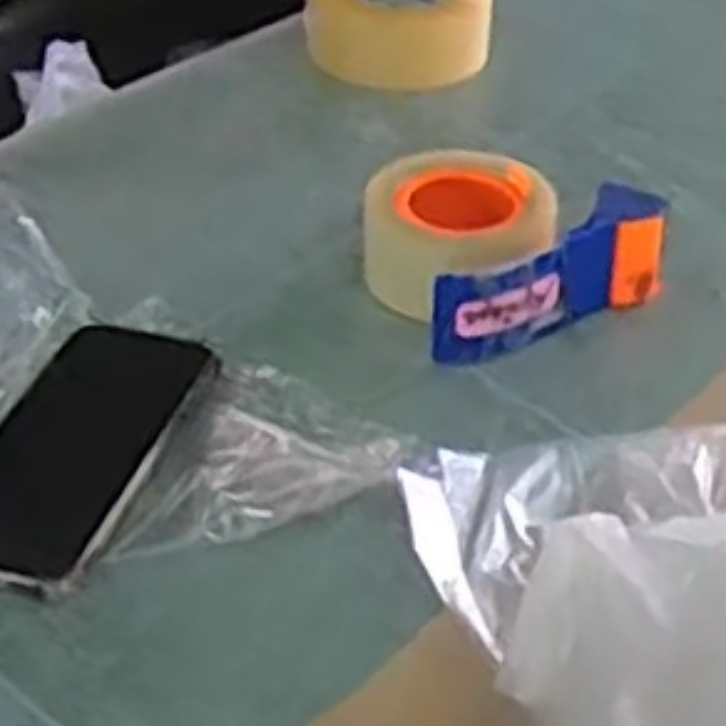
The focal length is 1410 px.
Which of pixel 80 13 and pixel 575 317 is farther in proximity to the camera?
pixel 80 13

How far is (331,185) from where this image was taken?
933mm

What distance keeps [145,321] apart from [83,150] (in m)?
0.17

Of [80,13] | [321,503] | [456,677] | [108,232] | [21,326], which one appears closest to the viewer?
[456,677]

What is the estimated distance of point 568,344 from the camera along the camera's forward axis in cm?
77.2

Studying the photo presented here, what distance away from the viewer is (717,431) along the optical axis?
27.58 inches

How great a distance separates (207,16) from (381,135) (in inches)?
23.77

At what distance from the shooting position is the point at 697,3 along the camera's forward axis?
1.23 metres

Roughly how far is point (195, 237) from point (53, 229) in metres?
0.09

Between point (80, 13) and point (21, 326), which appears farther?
point (80, 13)

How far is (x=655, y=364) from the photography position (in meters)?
0.76

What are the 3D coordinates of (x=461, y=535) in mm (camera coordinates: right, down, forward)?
(45, 77, 640)

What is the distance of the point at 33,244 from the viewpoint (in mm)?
802

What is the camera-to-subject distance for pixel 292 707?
0.59 meters

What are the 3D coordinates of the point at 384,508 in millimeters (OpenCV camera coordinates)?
(10, 65, 644)

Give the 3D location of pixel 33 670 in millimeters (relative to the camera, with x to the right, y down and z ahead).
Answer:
(-134, 125, 609)

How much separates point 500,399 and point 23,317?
9.91 inches

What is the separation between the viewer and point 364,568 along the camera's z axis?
2.056 ft

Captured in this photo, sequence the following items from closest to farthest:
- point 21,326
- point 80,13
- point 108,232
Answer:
point 21,326 → point 108,232 → point 80,13

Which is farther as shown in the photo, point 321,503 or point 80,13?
point 80,13

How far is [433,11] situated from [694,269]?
32.4 cm

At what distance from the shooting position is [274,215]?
91.4 cm

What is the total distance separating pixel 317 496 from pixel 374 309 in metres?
0.18
